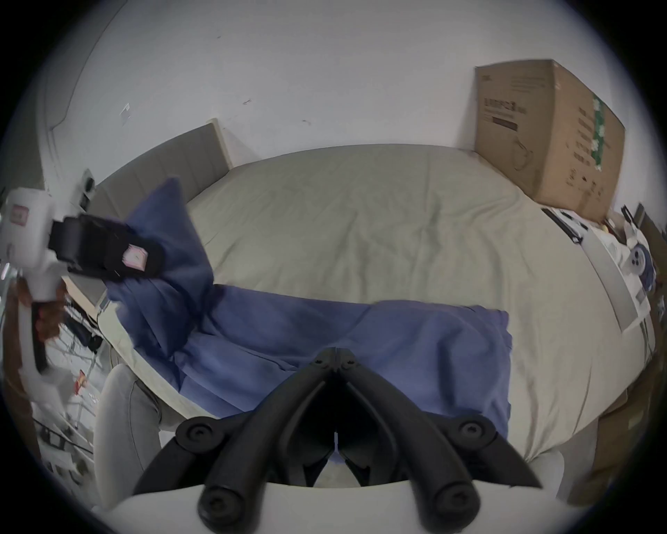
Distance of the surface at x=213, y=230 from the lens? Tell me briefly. 0.48 m, roughly.
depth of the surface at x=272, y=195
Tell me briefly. About 0.55 m.
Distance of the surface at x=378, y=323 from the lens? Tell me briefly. 0.21 m, roughly.
